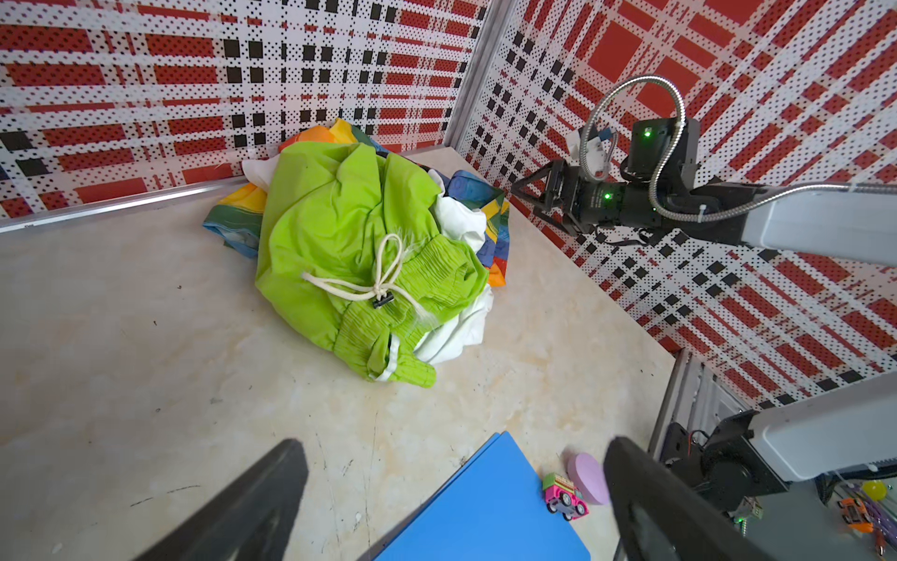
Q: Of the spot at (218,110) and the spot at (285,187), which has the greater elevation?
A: It's the spot at (285,187).
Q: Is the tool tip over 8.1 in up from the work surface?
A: yes
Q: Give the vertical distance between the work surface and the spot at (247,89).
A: It's 4.4 in up.
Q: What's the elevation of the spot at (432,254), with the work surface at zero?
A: Its height is 5.7 in.
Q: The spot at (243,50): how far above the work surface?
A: It's 6.4 in up.
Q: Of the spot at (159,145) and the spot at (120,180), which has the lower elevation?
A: The spot at (120,180) is lower.
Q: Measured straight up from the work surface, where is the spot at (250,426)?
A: It's 0.0 in up.
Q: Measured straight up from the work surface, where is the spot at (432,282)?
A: Its height is 4.8 in.
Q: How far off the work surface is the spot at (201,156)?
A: It's 0.6 in up.
